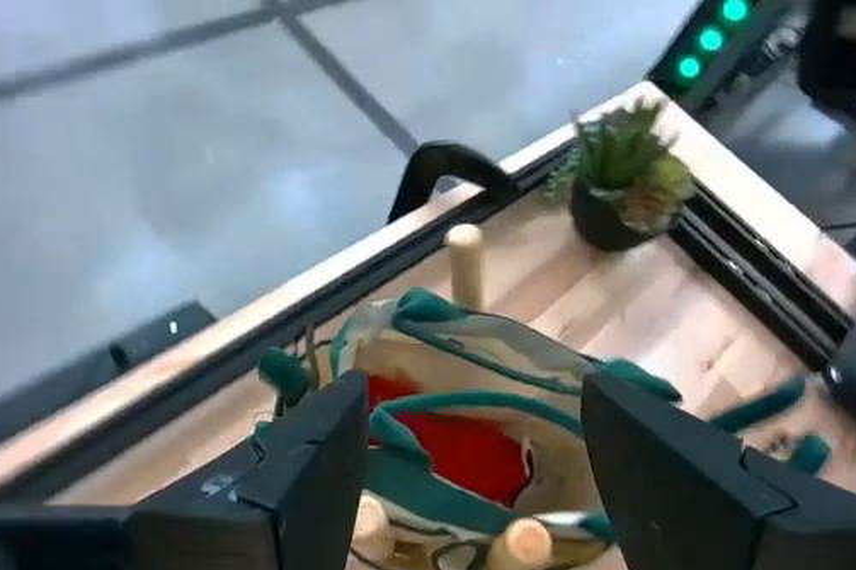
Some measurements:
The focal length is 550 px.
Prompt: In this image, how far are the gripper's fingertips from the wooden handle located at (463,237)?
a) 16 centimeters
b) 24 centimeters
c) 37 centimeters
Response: a

